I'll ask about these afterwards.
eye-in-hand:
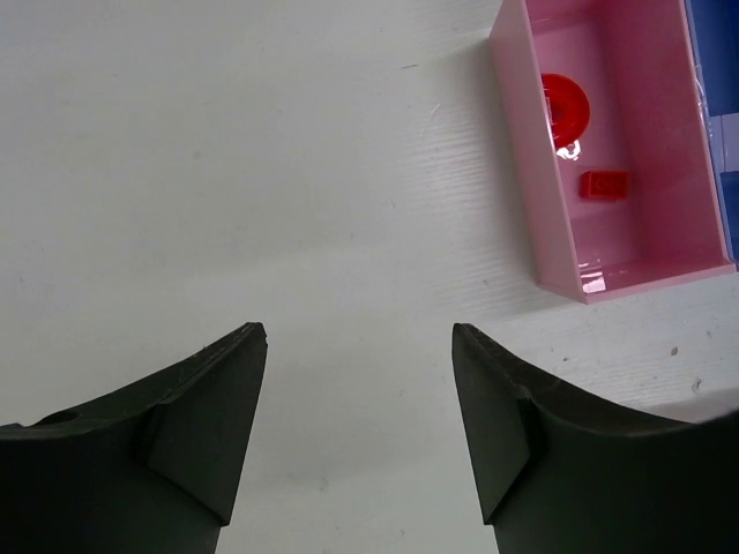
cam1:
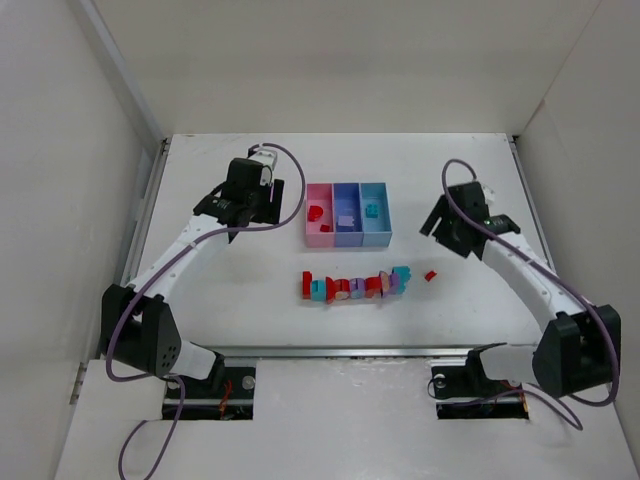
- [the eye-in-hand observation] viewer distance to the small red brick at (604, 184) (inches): 11.0
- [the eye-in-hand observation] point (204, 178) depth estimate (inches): 11.9
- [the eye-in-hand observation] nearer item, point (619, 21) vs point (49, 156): point (619, 21)
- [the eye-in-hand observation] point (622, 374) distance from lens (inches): 11.7
